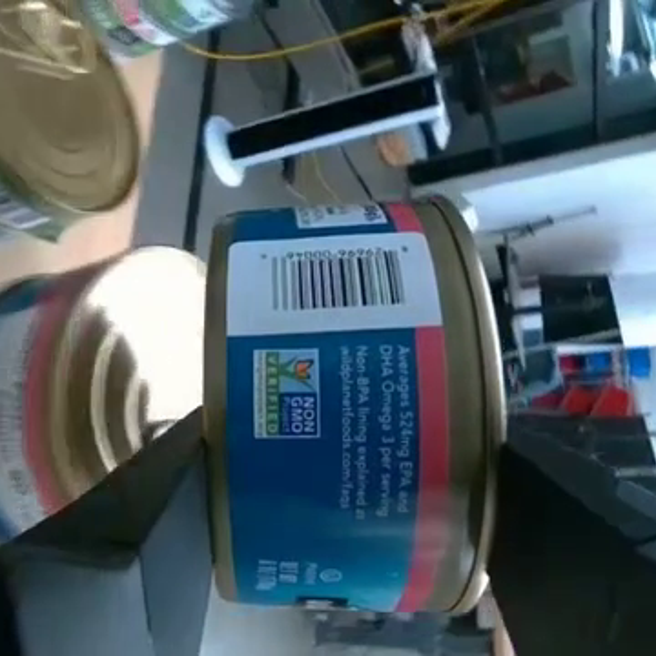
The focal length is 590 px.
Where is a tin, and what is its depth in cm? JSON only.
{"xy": [354, 407], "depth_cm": 8.7}
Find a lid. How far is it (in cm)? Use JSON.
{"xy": [42, 92], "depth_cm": 21.4}
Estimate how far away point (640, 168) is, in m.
4.875
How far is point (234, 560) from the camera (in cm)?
8.9
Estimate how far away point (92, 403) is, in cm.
13.5
